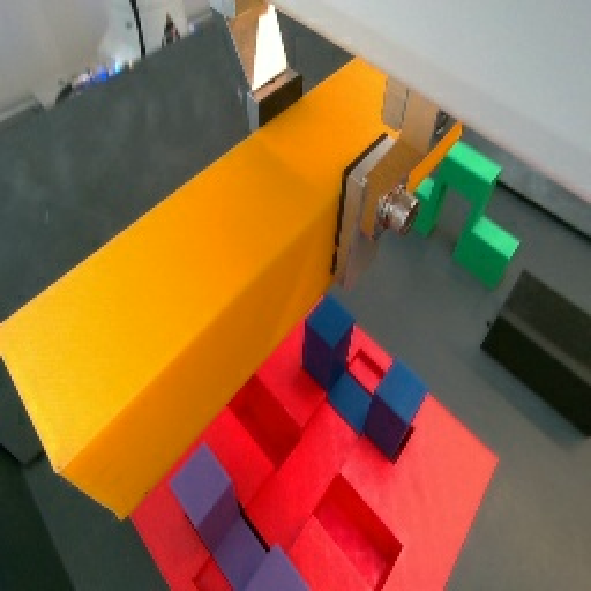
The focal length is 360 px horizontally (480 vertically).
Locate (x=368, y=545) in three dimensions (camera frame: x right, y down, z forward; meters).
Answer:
(0.069, 0.161, 0.310)

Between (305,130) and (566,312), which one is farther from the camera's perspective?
(566,312)

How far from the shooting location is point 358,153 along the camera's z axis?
0.135 metres

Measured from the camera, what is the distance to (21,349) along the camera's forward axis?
0.096 meters

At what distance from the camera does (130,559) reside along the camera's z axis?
0.308 meters

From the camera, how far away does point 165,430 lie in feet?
0.359

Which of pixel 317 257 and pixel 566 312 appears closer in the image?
pixel 317 257

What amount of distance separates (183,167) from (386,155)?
35.1 centimetres

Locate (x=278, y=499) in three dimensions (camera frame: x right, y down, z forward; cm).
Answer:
(-0.8, 12.3, 29.3)

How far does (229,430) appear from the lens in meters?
0.309

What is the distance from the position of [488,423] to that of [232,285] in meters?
0.361

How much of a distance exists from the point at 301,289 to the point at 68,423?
82 mm

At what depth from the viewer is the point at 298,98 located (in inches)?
6.02

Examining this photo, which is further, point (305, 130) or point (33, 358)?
point (305, 130)

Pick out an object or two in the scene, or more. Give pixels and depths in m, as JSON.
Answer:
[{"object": "board", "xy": [439, 474], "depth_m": 0.294}]

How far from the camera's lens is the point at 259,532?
281 millimetres

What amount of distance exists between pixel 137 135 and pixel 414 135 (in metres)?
0.363

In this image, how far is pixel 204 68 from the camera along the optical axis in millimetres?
435
